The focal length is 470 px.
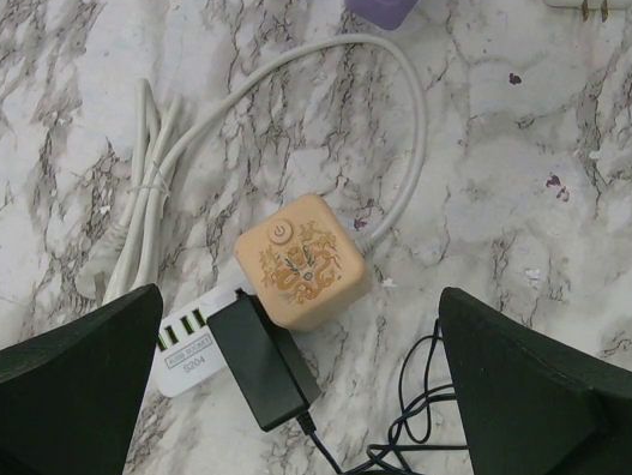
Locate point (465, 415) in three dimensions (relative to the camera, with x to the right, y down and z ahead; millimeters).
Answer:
(40, 47, 123)

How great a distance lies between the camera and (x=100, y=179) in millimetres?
370

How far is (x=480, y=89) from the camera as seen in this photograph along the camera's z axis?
1.106ft

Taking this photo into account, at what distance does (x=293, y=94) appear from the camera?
1.171 feet

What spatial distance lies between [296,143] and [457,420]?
22.3 centimetres

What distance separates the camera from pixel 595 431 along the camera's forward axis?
65mm

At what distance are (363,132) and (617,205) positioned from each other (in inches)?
7.07

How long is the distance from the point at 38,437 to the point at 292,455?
0.26 metres

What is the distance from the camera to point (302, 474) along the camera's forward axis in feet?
1.03

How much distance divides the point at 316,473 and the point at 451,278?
0.16 metres

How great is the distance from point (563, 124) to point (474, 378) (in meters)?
0.27

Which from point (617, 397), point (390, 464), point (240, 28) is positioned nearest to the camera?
point (617, 397)

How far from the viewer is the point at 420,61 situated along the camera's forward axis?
13.65 inches

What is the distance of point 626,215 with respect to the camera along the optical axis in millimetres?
310

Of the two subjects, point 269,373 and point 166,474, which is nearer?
point 269,373

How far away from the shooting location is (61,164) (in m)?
0.38

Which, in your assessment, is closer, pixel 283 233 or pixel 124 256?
pixel 283 233

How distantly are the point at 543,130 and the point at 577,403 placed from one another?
30.1cm

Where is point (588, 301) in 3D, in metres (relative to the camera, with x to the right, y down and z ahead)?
(0.179, 0.042, 0.306)

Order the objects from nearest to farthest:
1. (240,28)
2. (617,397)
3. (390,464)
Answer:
(617,397) < (390,464) < (240,28)

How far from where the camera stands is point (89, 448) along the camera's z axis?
104mm

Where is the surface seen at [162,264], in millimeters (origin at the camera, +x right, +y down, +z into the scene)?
(-115, 20, 351)

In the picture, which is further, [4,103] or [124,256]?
[4,103]
